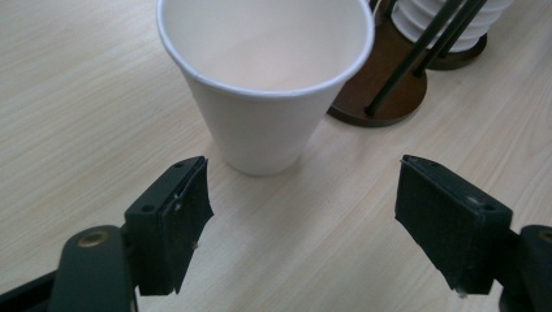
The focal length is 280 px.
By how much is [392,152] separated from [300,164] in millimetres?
74

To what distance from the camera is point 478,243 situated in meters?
0.07

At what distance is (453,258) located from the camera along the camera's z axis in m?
0.07

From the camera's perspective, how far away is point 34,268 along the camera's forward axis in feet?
0.54

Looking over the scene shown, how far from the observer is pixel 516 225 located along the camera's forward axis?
0.657ft

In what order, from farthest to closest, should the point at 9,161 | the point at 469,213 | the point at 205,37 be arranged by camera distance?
1. the point at 9,161
2. the point at 205,37
3. the point at 469,213

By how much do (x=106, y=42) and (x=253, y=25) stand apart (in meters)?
0.16

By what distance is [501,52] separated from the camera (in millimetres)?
280

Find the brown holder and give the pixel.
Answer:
[383, 83]

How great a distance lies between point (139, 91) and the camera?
0.22m

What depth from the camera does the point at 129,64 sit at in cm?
23.3

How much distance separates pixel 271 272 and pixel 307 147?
0.09 metres

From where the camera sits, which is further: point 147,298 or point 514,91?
point 514,91

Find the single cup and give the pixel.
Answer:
(267, 78)

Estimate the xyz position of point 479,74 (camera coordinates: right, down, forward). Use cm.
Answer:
(19.2, -7.7, 26.4)

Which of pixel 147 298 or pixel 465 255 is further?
pixel 147 298

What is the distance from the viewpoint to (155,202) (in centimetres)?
7.1

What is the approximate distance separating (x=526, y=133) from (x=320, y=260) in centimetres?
21.1

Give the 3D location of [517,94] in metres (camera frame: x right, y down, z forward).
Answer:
(0.221, -0.057, 0.257)
